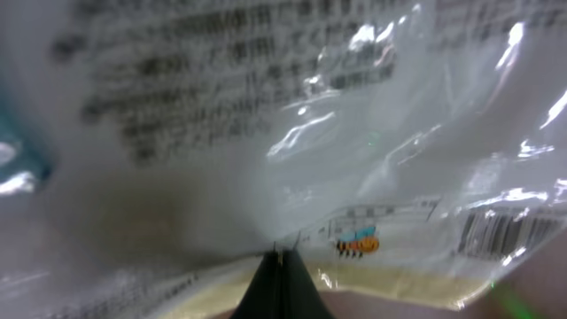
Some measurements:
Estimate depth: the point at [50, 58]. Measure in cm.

6.1

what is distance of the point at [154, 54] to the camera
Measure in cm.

6.7

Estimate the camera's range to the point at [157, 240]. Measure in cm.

8.9

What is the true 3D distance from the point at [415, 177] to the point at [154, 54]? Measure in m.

0.097

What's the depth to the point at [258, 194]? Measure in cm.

9.2

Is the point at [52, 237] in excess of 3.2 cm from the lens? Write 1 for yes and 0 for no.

1

